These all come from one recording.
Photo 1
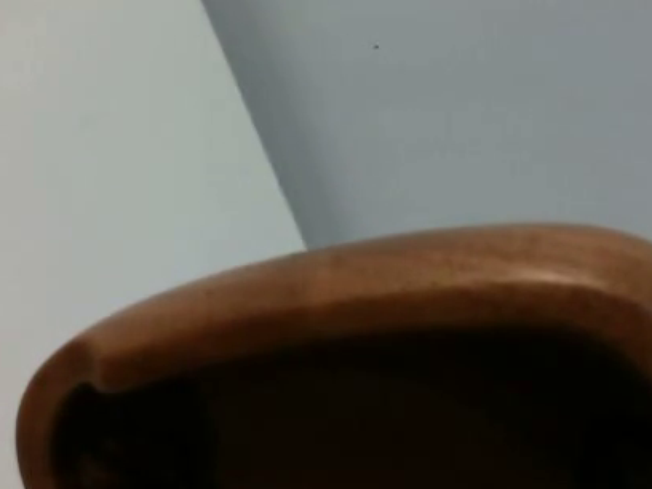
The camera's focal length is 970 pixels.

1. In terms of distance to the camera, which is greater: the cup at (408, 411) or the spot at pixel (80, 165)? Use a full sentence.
Of the pair the cup at (408, 411) and the spot at pixel (80, 165), the one farther out is the spot at pixel (80, 165).
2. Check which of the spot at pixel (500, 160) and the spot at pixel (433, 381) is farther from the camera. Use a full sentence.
Of the spot at pixel (500, 160) and the spot at pixel (433, 381), the more remote from the camera is the spot at pixel (500, 160).
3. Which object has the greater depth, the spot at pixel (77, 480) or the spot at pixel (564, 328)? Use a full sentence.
Of the two, the spot at pixel (77, 480) and the spot at pixel (564, 328), the farther is the spot at pixel (77, 480).
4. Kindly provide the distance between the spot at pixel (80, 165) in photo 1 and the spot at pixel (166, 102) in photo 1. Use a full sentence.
The distance of the spot at pixel (80, 165) in photo 1 from the spot at pixel (166, 102) in photo 1 is about 6.8 cm.
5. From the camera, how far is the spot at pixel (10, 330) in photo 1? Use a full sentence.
Along the camera's viewing axis, the spot at pixel (10, 330) in photo 1 is 42.5 cm out.
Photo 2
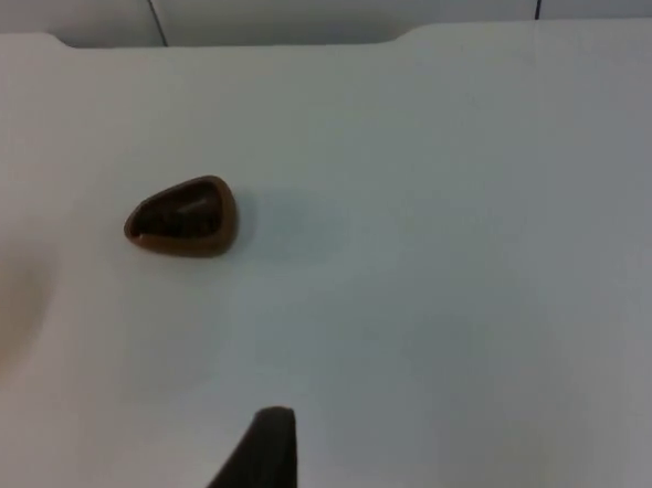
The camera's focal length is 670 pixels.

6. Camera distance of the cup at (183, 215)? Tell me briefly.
The cup at (183, 215) is at a depth of 57.5 cm.
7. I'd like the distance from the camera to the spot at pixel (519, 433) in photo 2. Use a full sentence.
Looking through the camera, the spot at pixel (519, 433) in photo 2 is about 44.6 cm away.
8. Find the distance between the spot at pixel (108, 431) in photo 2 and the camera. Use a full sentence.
The spot at pixel (108, 431) in photo 2 appears at a camera distance of 48.4 cm.
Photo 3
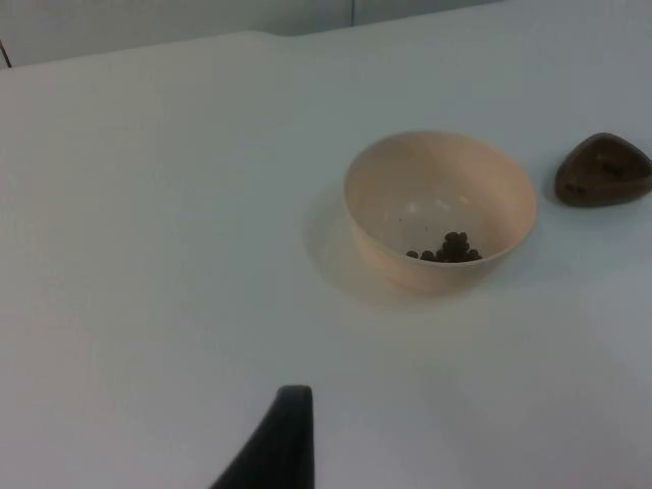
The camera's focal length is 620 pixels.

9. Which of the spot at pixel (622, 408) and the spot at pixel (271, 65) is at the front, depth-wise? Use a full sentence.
Of the spot at pixel (622, 408) and the spot at pixel (271, 65), the lower depth value goes to the spot at pixel (622, 408).
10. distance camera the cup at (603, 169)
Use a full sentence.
The distance between the lens and the cup at (603, 169) is 58.3 cm.
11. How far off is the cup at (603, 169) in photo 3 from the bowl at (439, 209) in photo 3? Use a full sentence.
The Euclidean distance from the bowl at (439, 209) in photo 3 to the cup at (603, 169) in photo 3 measures 16.6 cm.
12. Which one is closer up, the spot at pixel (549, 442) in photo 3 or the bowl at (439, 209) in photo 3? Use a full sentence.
Comparing the spot at pixel (549, 442) in photo 3 with the bowl at (439, 209) in photo 3, the nearer to the camera is the spot at pixel (549, 442) in photo 3.
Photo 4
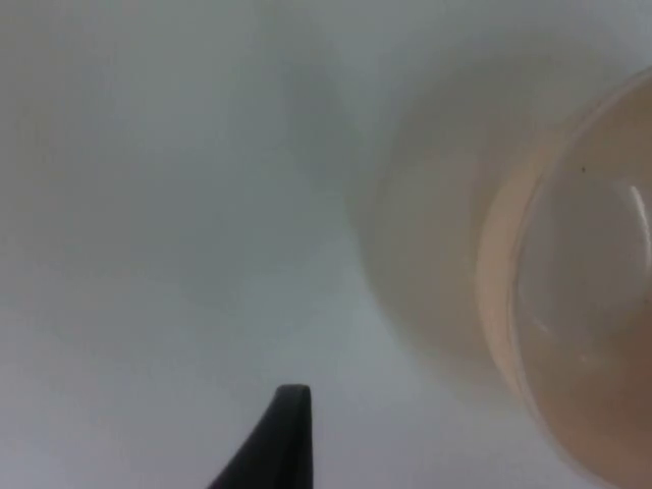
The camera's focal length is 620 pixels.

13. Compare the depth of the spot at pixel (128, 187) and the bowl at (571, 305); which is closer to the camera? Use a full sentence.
Comparing the spot at pixel (128, 187) and the bowl at (571, 305), the smaller distance from the camera belongs to the spot at pixel (128, 187).
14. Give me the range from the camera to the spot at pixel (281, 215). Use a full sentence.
The spot at pixel (281, 215) has a depth from the camera of 23.4 cm.
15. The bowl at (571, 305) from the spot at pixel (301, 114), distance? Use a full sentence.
The straight-line distance between the bowl at (571, 305) and the spot at pixel (301, 114) is 14.0 cm.
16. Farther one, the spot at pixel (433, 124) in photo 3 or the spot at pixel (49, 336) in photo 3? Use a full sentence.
As for the spot at pixel (433, 124) in photo 3 and the spot at pixel (49, 336) in photo 3, the farther away is the spot at pixel (433, 124) in photo 3.
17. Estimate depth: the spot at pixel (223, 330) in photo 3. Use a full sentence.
The camera sees the spot at pixel (223, 330) in photo 3 at a depth of 47.0 cm.
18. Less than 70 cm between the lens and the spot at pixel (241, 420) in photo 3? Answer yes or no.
Yes.
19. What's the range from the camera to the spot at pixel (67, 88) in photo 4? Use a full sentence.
The z-distance from the camera to the spot at pixel (67, 88) in photo 4 is 21.2 cm.
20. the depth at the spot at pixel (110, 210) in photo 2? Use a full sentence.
The spot at pixel (110, 210) in photo 2 has a depth from the camera of 60.3 cm.
